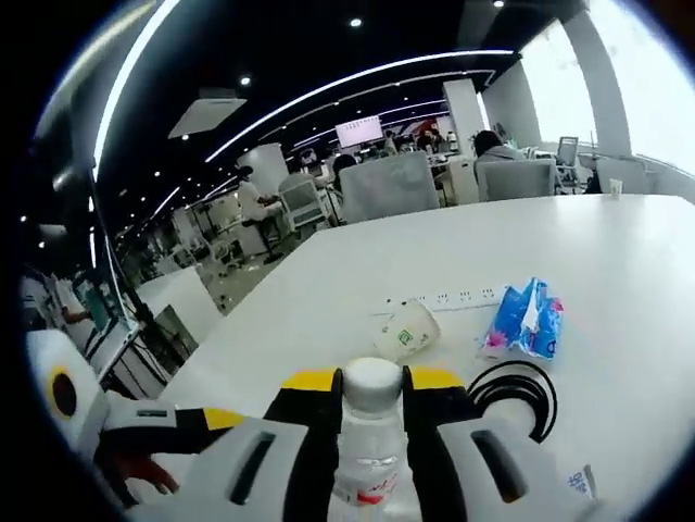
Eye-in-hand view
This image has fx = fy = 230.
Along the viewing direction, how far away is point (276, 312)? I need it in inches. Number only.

21.1

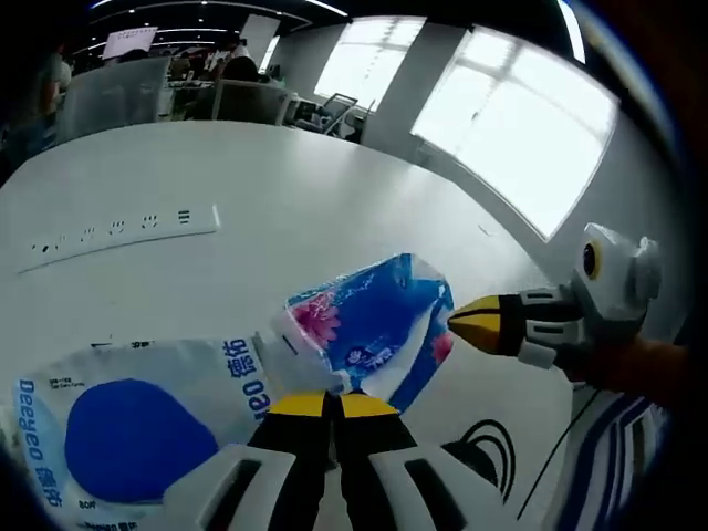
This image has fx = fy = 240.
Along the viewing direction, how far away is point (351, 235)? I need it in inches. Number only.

12.2

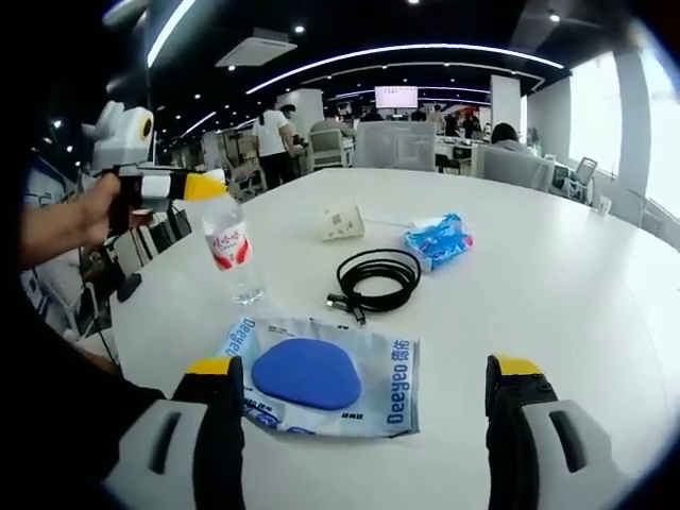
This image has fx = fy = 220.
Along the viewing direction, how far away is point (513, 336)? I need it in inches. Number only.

8.6

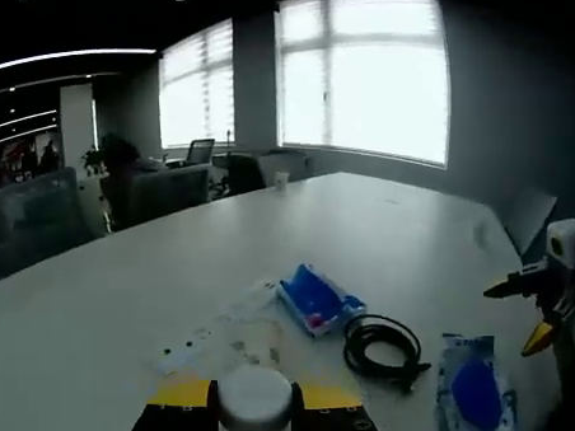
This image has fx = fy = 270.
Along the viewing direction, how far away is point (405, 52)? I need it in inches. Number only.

80.9

